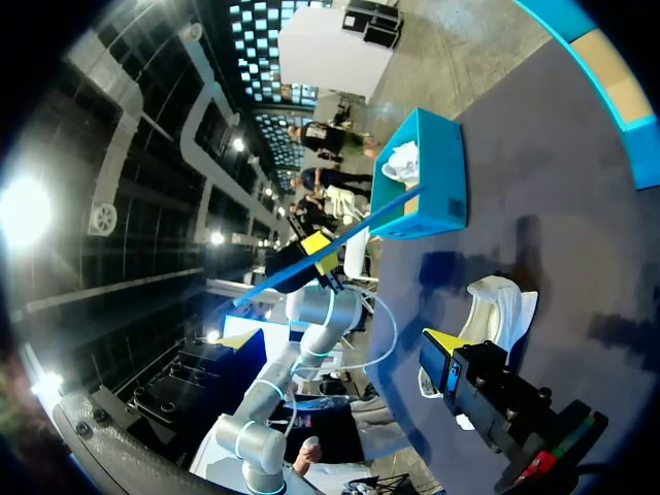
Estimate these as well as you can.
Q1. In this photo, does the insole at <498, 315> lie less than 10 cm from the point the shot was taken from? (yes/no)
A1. No

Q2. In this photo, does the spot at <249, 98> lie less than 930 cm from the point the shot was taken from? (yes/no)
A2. Yes

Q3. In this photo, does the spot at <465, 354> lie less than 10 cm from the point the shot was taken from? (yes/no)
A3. Yes

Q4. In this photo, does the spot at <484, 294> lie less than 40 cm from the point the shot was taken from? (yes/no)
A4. Yes

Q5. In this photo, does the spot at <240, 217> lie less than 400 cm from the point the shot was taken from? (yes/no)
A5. No

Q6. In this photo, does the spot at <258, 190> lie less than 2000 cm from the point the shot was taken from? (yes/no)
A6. Yes

